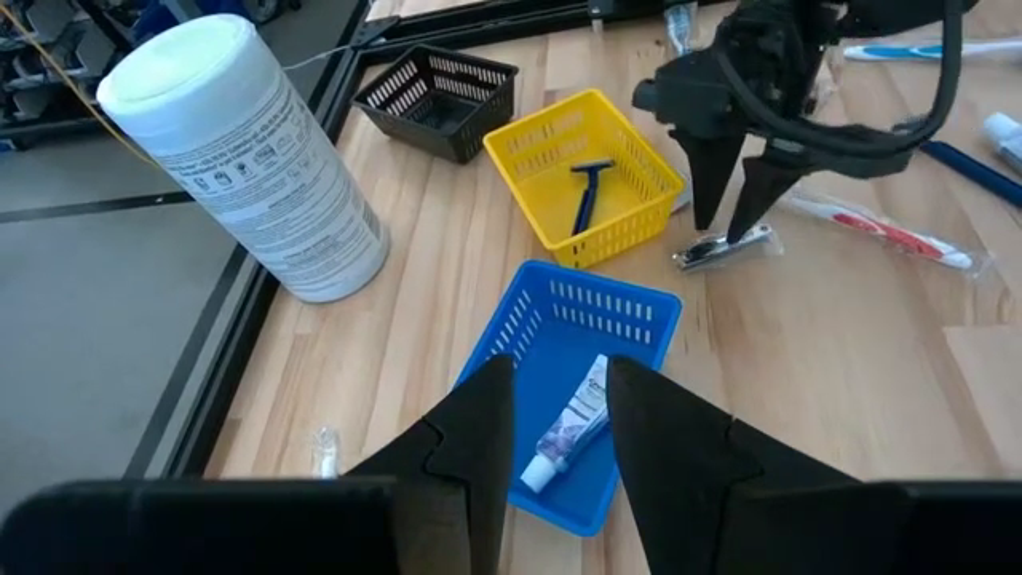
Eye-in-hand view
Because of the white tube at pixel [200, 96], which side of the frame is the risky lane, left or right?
Left.
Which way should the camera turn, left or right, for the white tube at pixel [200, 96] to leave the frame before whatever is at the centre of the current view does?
Right.
